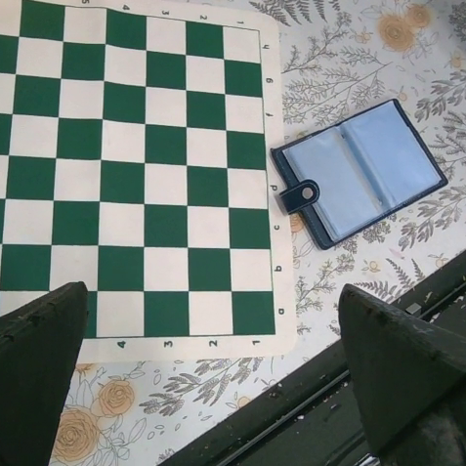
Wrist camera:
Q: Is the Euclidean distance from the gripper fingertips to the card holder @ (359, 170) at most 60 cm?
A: Yes.
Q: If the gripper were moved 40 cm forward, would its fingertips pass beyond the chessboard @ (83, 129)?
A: Yes.
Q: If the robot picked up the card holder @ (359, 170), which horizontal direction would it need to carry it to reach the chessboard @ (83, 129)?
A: left
